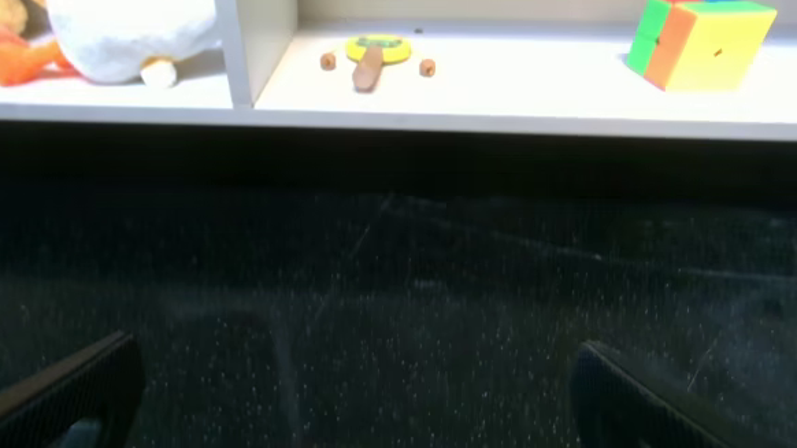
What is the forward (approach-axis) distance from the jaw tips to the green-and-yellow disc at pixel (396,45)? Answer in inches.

Around 11 inches

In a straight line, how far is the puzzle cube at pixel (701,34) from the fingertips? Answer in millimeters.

Around 303 millimeters

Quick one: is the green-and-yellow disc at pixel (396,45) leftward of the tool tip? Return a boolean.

False

